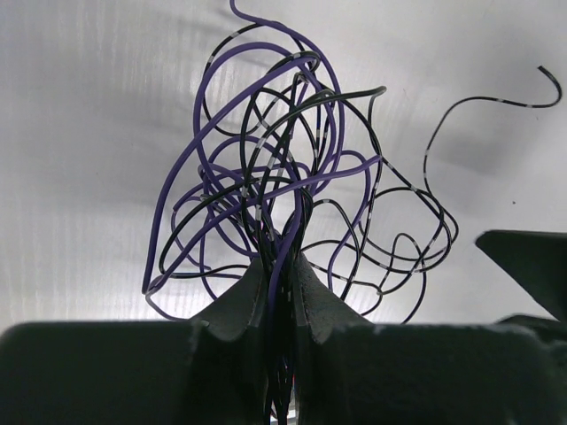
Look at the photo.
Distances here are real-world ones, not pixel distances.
How much is the distance from pixel (291, 32) to pixel (28, 82)?
=> 106mm.
Depth to pixel (291, 32), please.
=> 150mm.
How far does pixel (246, 275) sit from pixel (520, 302)?
=> 365mm.
